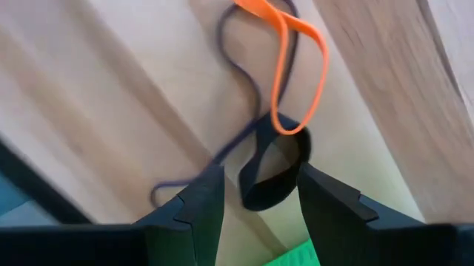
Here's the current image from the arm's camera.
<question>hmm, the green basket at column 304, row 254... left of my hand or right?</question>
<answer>right</answer>
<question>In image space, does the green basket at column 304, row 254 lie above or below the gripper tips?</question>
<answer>below</answer>
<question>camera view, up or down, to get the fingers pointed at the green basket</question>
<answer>down</answer>
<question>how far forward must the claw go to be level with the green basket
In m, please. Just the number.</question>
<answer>0.019</answer>
